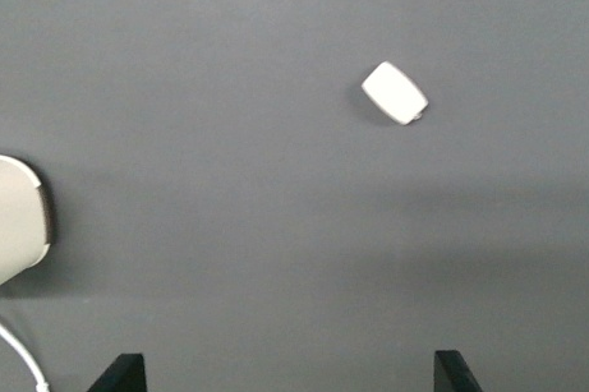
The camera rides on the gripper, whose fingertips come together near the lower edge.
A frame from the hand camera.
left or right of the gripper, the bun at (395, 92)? right
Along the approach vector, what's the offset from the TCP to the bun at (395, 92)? 33.8 centimetres
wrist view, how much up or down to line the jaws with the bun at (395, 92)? 13.6 centimetres up
